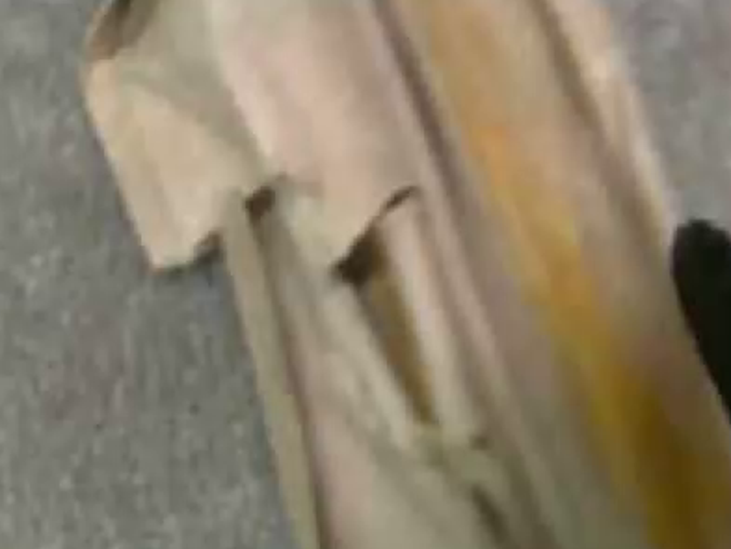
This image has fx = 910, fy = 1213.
* **the surface at (320, 2) distance to camera:** 6 in.
* **camera range to the surface at (300, 112):** 6 in.
* **depth reading for the surface at (86, 190):** 6 in.
* **range to the paper bag @ (419, 296):** 5 in.
* **the surface at (125, 296) depth beyond the surface at (412, 112):** 1 in.
